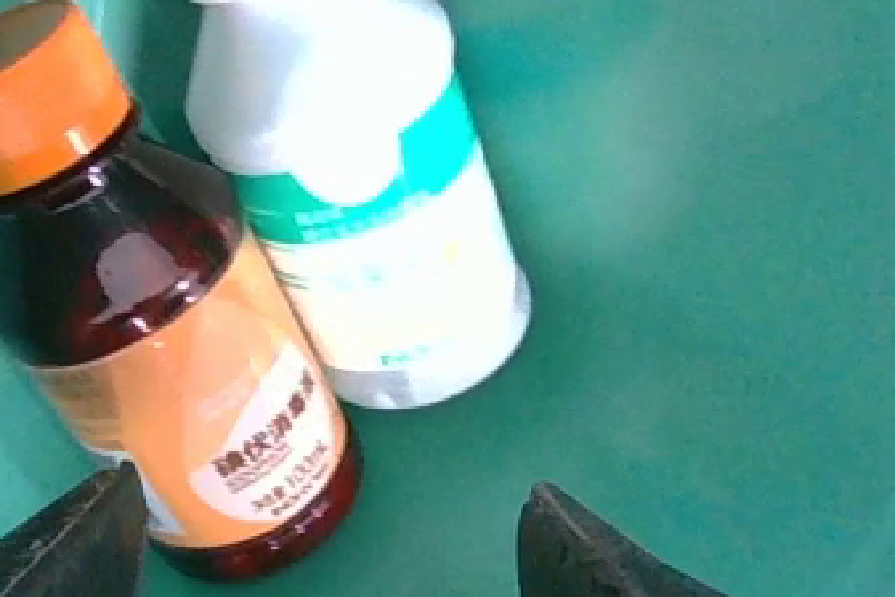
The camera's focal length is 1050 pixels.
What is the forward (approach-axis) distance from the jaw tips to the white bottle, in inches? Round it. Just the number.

2

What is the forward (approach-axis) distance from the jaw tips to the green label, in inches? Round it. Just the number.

2

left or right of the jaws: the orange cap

left

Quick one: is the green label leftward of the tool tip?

nope

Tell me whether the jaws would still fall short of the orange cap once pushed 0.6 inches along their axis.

yep

